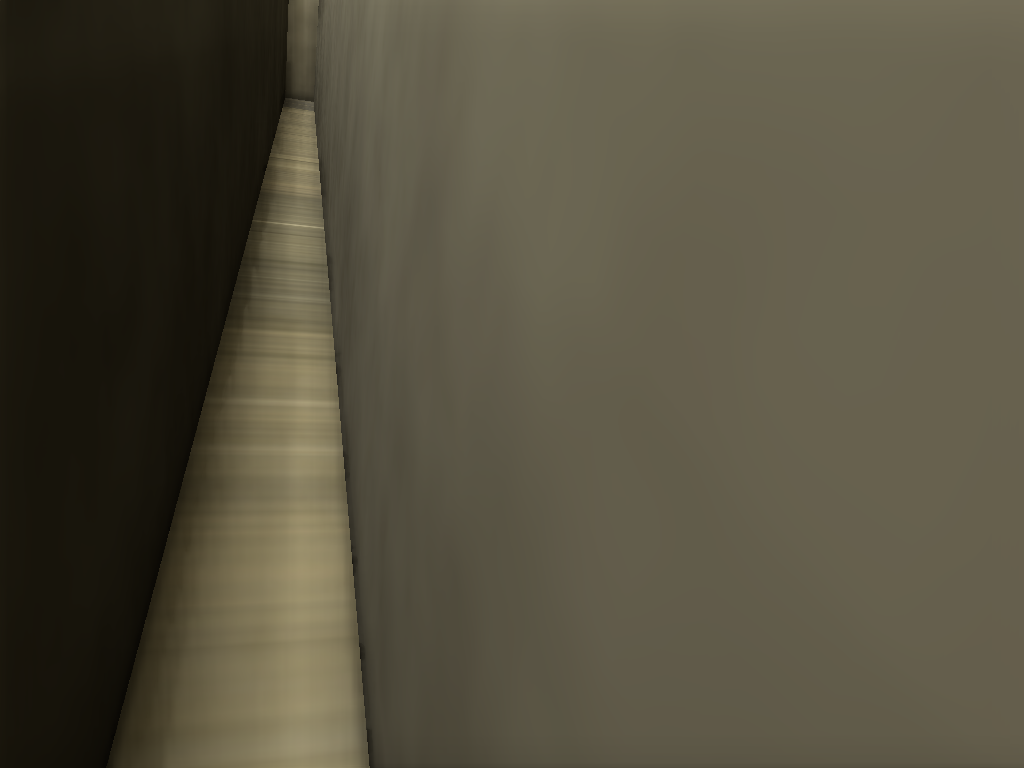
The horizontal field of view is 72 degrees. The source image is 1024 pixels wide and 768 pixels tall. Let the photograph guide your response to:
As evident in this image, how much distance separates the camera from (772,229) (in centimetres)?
5.9

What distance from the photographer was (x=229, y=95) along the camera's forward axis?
0.619m

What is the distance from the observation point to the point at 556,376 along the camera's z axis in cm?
10.6

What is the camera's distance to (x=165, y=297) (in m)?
0.354

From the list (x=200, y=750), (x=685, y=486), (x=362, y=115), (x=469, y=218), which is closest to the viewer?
(x=685, y=486)

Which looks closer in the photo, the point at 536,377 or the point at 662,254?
the point at 662,254

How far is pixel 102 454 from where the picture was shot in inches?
9.71

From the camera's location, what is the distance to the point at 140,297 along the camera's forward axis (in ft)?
0.973

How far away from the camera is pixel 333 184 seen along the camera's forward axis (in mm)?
818

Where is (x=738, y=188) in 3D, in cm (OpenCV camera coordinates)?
(2.1, -1.8, 6.4)

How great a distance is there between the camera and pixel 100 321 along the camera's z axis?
23.7 centimetres

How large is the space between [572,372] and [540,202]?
0.108 ft

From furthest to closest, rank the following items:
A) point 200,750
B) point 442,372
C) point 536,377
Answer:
point 200,750 → point 442,372 → point 536,377

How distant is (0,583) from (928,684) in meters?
0.189

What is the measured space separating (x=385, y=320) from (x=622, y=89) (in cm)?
22.7

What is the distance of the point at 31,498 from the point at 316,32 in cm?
270.7

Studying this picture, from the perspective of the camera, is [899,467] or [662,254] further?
[662,254]

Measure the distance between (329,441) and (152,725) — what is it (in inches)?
9.57

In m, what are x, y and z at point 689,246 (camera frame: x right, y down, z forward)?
(0.018, -0.014, 0.071)

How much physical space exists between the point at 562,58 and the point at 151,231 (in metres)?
0.265

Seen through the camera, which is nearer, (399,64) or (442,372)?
(442,372)

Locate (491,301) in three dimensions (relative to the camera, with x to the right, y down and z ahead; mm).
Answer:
(-4, -17, 142)

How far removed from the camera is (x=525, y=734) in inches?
4.41
